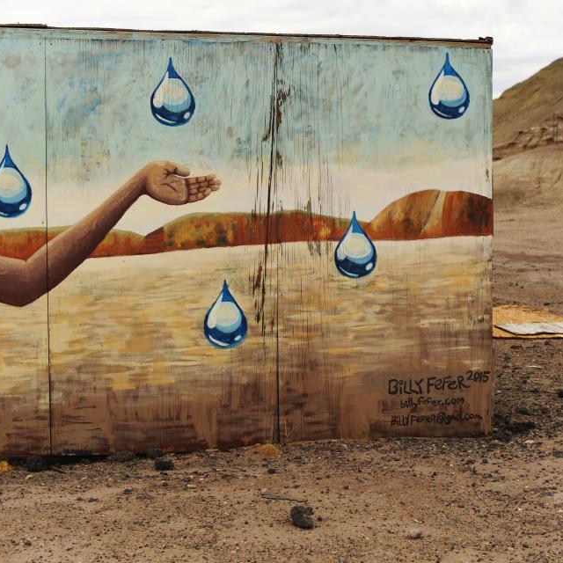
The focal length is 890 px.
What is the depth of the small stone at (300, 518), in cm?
437.1
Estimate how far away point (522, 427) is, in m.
6.15
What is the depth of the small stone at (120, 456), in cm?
528.1
